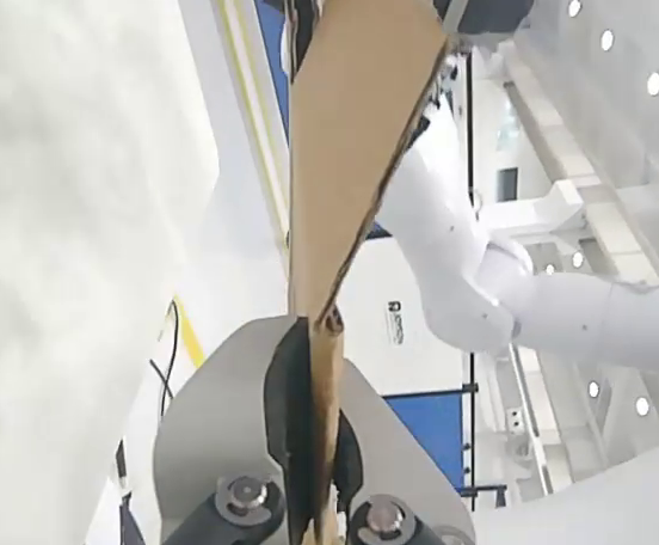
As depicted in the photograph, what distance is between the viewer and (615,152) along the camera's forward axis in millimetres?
6319

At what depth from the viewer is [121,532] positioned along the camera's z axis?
79.4 centimetres

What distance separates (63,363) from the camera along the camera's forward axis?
1.113ft

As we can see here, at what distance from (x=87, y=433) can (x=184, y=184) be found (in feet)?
0.989

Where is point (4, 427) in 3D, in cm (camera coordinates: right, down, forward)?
(-16.5, 7.7, 27.6)

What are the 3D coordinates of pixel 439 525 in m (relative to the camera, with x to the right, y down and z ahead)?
(0.018, 0.040, 0.087)

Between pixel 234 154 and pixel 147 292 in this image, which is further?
pixel 234 154

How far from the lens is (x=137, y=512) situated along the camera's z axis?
1.467 meters

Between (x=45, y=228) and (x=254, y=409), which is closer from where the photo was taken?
(x=254, y=409)

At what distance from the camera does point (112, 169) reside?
438mm

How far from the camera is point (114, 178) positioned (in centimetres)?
43.6

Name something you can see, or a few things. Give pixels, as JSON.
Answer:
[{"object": "carton", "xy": [350, 122]}]

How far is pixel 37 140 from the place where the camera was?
34.6 centimetres

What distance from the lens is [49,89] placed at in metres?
0.365

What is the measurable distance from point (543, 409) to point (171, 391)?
4.605 metres

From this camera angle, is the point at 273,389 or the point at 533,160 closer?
the point at 273,389

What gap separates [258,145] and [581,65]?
5.037 meters

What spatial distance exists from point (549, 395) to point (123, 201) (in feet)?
18.941
